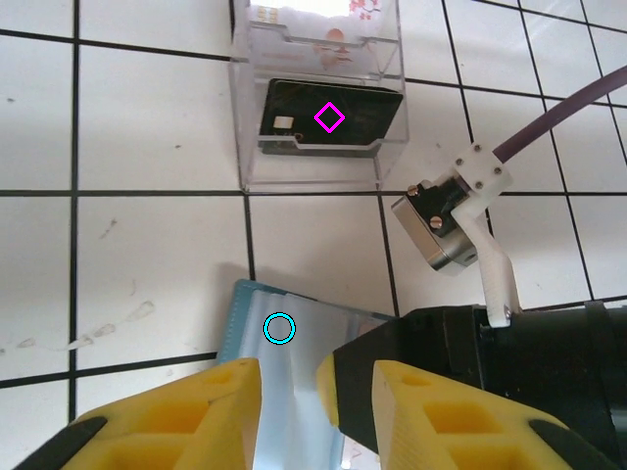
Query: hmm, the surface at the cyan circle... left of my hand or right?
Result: left
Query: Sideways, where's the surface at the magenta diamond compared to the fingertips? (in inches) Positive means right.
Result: 0.4
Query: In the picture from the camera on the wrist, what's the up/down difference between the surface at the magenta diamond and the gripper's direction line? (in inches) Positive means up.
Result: 1.2
